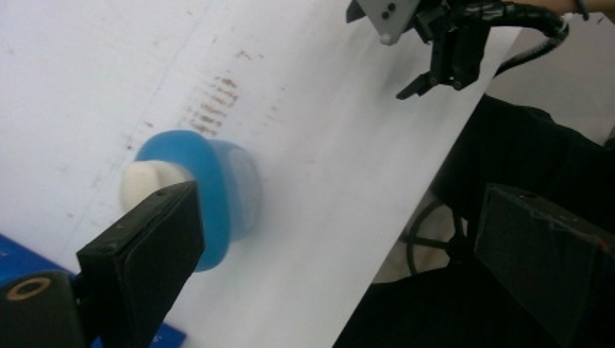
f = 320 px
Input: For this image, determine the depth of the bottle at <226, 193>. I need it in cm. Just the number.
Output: 18
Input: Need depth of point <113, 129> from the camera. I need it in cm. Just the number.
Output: 32
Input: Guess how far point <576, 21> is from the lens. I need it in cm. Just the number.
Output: 100
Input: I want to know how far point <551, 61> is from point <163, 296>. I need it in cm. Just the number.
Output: 130
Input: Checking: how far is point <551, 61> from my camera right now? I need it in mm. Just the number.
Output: 1004
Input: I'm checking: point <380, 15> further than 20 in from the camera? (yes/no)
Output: no
